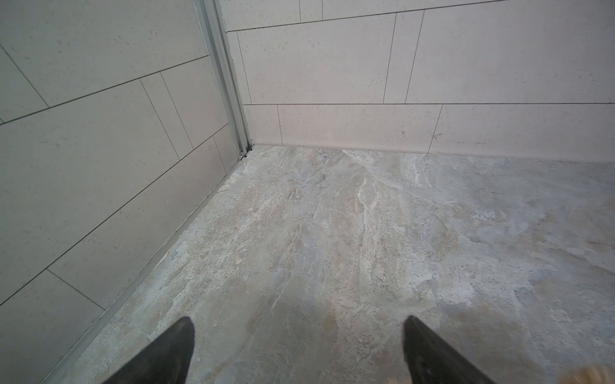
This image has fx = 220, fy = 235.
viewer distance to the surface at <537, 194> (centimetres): 29.3
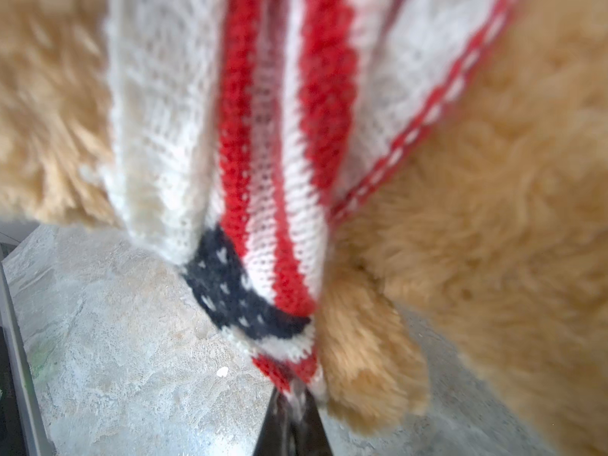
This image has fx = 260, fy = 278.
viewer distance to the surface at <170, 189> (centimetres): 5.1
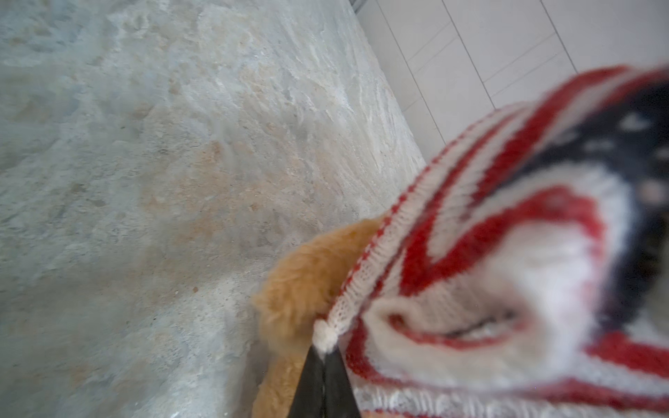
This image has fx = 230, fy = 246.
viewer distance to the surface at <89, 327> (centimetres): 13.4
